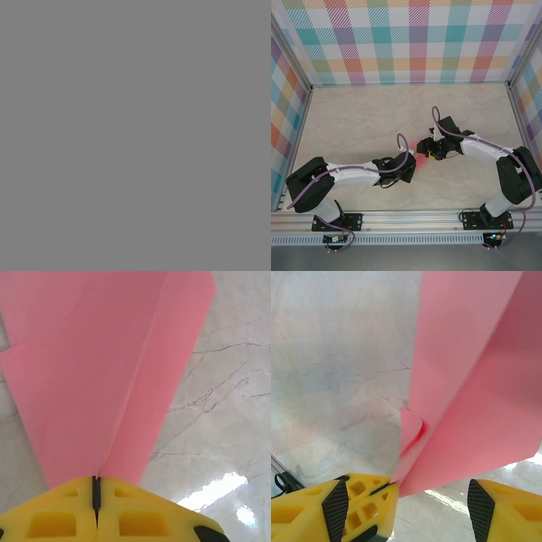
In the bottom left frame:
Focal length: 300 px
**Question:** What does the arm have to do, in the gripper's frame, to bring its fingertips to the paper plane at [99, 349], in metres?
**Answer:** Right by 0.001 m / up by 0.029 m / forward by 0.051 m.

